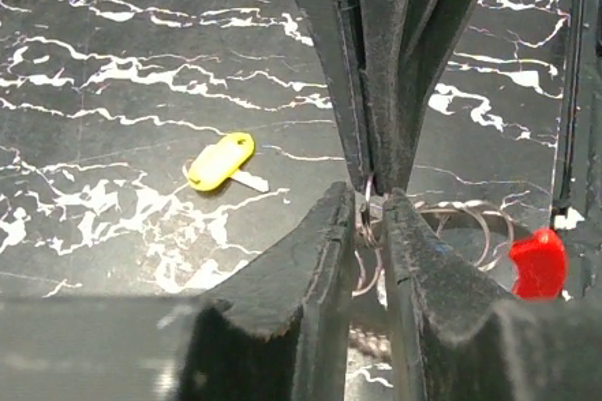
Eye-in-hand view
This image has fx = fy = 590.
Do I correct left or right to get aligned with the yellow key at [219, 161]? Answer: Left
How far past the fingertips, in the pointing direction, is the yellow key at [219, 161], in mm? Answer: Around 140 mm
